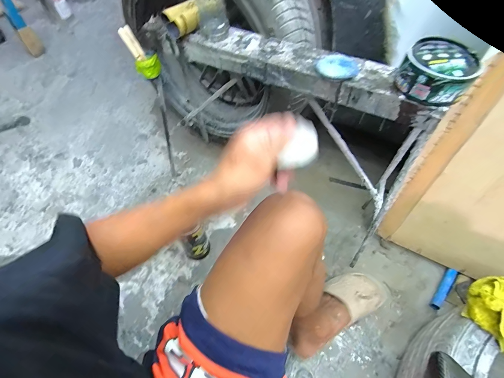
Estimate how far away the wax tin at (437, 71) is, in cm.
47.4
